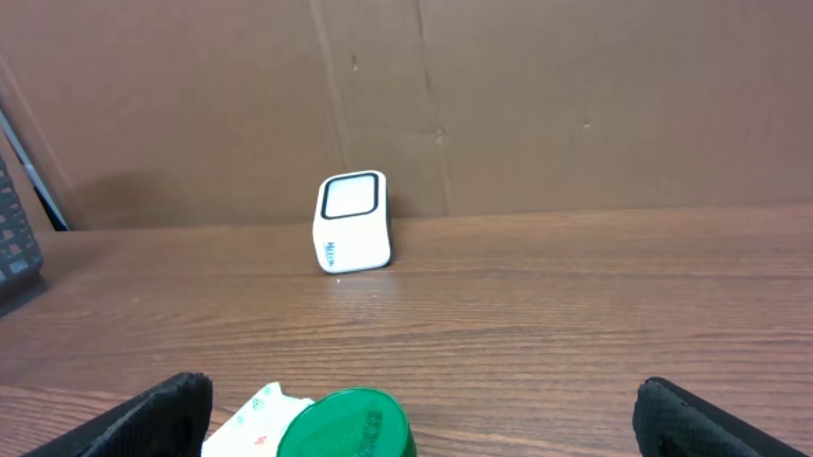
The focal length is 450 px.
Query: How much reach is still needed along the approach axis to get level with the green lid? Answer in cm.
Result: 8.1 centimeters.
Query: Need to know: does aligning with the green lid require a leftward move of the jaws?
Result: Yes.
